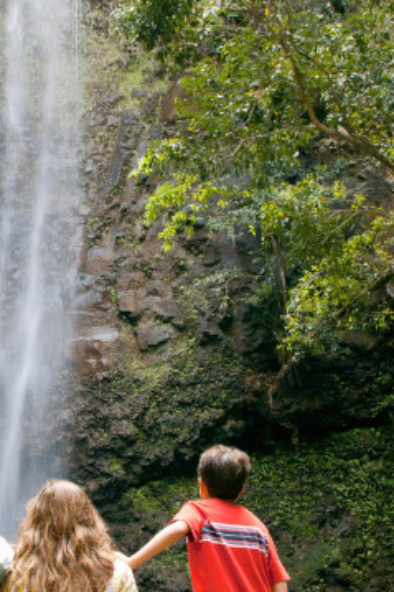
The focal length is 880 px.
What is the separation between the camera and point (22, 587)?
3.28 m

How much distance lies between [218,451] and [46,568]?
1.16 m

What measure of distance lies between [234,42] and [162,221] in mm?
4157

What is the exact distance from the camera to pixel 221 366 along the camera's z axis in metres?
11.4

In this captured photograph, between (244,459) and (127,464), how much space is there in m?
7.19

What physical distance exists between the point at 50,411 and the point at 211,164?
4090 mm

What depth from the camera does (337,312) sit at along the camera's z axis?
8.77 m

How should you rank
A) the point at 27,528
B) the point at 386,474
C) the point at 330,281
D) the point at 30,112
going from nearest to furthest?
the point at 27,528, the point at 330,281, the point at 386,474, the point at 30,112

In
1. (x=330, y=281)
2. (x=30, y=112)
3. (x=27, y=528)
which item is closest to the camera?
(x=27, y=528)

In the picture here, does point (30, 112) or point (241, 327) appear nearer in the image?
point (241, 327)

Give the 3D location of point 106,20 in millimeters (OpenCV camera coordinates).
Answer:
(-1679, -5055, 16142)

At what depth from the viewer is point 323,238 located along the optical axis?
906cm

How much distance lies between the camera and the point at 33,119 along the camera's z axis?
14807 mm

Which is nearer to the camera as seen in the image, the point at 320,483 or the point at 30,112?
the point at 320,483

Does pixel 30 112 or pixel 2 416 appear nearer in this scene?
pixel 2 416

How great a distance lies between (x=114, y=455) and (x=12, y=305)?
115 inches

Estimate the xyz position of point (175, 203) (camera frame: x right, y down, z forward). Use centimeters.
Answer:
(-25, -101, 969)

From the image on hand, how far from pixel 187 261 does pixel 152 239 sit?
2.55ft

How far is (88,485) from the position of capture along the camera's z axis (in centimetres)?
1105

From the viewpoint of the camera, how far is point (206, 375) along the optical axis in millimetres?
11329

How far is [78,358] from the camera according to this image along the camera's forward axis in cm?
1198

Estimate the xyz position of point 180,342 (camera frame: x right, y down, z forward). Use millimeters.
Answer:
(-229, 612, 11652)

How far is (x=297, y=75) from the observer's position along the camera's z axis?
8612 millimetres
